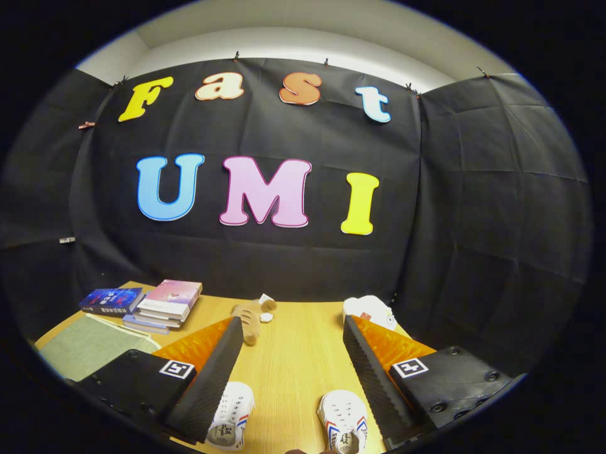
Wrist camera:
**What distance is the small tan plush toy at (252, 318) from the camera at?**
about 558 millimeters

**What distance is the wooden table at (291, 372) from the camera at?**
about 382 millimeters

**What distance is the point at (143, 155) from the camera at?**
about 699 millimeters

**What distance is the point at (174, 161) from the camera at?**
about 737 millimeters

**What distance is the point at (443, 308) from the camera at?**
about 744 millimeters

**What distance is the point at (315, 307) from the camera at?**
about 736 millimeters

